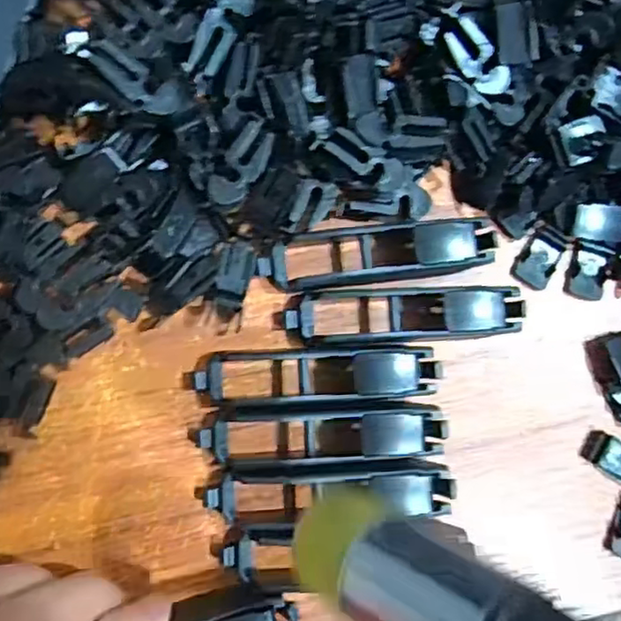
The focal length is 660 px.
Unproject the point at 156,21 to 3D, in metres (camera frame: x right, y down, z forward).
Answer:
(-0.045, -0.084, 0.190)

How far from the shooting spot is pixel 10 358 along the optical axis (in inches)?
7.42

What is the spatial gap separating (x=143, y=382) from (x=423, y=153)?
112 mm

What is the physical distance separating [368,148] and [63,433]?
0.418ft

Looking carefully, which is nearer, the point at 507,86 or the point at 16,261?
the point at 16,261

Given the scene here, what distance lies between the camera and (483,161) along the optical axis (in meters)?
0.210

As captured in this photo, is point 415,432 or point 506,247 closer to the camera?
point 415,432

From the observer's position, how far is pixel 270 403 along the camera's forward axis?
19.8 cm

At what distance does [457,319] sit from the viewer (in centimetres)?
20.7

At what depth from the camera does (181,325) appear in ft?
0.682

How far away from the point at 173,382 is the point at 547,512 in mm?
129

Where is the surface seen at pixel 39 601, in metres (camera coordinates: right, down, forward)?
(-0.071, 0.076, 0.168)

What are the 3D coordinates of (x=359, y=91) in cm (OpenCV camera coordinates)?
(1.5, -6.6, 20.1)

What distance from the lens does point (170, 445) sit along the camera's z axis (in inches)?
8.07

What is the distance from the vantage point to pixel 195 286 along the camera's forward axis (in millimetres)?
199

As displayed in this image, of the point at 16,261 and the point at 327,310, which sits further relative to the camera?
the point at 327,310

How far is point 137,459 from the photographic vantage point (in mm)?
203

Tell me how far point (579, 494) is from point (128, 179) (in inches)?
7.01

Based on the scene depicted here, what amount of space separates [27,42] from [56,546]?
151 millimetres

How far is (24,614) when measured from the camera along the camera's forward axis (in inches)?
6.41

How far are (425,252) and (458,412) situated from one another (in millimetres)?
54
